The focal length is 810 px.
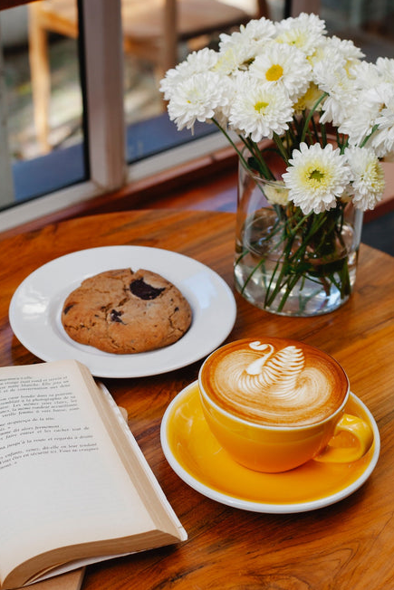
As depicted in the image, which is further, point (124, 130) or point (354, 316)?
point (124, 130)

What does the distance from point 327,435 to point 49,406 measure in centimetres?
27

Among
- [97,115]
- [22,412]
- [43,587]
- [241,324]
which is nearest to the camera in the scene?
[43,587]

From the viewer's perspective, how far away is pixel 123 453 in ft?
2.52

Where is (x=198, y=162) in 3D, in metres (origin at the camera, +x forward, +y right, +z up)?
(1.77, 0.00, 0.29)

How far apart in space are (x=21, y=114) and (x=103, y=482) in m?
1.79

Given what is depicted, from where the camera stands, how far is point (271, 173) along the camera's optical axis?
994 mm

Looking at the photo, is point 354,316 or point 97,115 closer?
point 354,316

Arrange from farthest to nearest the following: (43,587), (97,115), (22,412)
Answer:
1. (97,115)
2. (22,412)
3. (43,587)

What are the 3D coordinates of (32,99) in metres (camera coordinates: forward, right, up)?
(2.41, -0.49, 0.58)

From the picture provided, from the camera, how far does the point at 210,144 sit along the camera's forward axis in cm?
181

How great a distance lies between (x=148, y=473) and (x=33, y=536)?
154mm

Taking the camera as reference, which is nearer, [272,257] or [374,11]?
[272,257]

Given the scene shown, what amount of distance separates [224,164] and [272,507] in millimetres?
1176

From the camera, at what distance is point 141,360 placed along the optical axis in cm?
92

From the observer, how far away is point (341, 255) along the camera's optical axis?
1.02 m

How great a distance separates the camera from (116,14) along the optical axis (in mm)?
1487

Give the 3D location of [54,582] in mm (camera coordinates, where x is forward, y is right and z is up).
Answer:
(662, -117, -237)

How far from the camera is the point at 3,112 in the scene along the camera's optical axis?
1.62 meters

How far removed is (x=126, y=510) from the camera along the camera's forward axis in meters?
0.69

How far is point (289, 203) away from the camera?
3.17ft

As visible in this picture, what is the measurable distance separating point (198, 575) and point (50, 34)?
1859mm

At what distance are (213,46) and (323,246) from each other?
1.43 m
